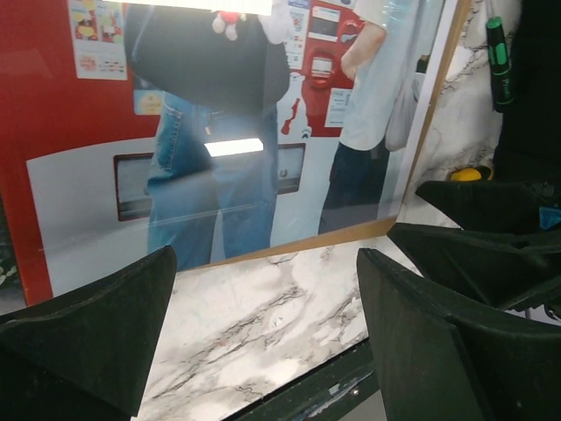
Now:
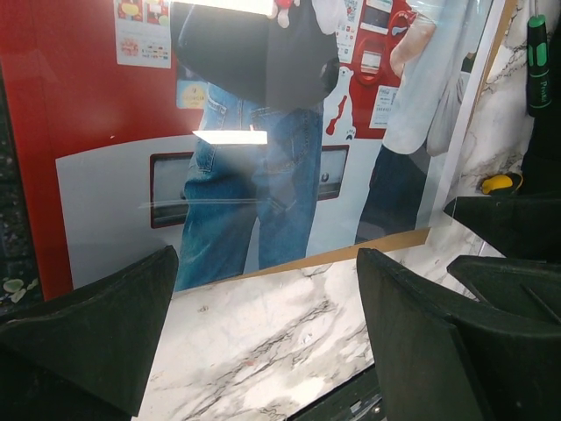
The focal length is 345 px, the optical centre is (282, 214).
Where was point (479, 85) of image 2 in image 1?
[434, 85]
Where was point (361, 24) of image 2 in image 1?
[309, 34]
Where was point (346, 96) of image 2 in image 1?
[299, 99]
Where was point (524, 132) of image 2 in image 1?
[493, 126]
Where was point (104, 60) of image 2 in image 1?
[65, 75]
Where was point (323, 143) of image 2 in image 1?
[280, 142]
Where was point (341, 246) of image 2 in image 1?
[305, 236]
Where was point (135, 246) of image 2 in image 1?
[104, 236]
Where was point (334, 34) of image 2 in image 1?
[282, 44]
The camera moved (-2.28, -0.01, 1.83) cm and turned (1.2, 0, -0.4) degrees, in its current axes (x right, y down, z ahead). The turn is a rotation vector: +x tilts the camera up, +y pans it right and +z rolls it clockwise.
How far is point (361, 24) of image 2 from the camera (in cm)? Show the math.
In image 1: (309, 34)
Lens distortion: small
Without the rotation = (309, 34) rotated by (-1.2, 0, 0.4) degrees = (310, 43)
Parallax in x = 310 − 361 = -51 px
Pixels from centre = 310 − 282 = 28 px
Depth = (focal length × move right − pixels from centre × move ahead) / parallax = (345 × (-2.28) − 28 × 1.83) / (-51) = (-786.6 − 51.24) / (-51) = -837.84 / (-51) = 16.4 cm
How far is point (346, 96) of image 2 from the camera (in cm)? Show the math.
In image 1: (299, 99)
Lens distortion: small
Without the rotation = (299, 99) rotated by (-1.2, 0, 0.4) degrees = (300, 107)
Parallax in x = 300 − 346 = -46 px
Pixels from centre = 300 − 282 = 18 px
Depth = (focal length × move right − pixels from centre × move ahead) / parallax = (345 × (-2.28) − 18 × 1.83) / (-46) = (-786.6 − 32.94) / (-46) = -819.54 / (-46) = 17.8 cm
